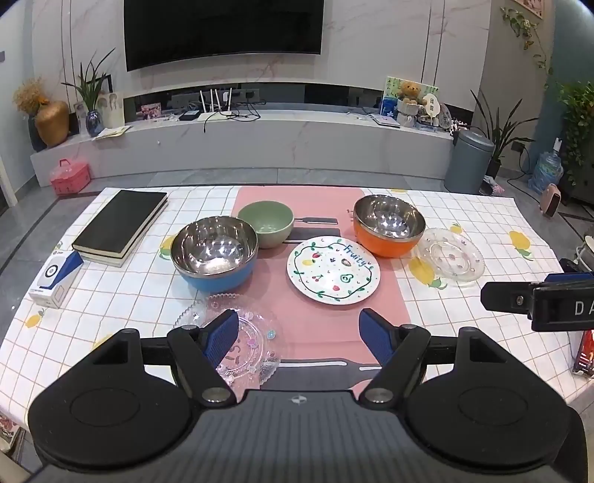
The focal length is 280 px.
The actual distance between the grey bin at (469, 162) and the green bowl at (266, 223) is close to 148.4 cm.
The actual distance between the white fruit-painted plate at (333, 268) and pixel (260, 164) is close to 133.8 cm.
The actual distance between the black book at (121, 223) and the orange steel-lined bowl at (389, 226) is close to 53.0 cm.
The actual distance between the blue steel-lined bowl at (214, 253) and pixel (251, 297) is close to 8.8 cm.
The actual distance between pixel (206, 69) and pixel (273, 152) is close to 72.7 cm.
